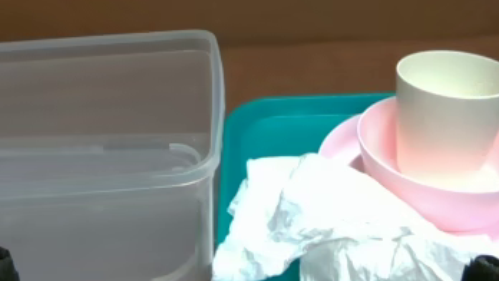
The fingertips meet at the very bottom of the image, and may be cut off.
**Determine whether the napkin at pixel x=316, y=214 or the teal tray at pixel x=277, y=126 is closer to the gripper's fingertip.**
The napkin.

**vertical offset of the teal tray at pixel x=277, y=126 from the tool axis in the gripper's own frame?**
Down by 13.4 cm.

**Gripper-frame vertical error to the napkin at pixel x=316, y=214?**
Down by 10.6 cm.

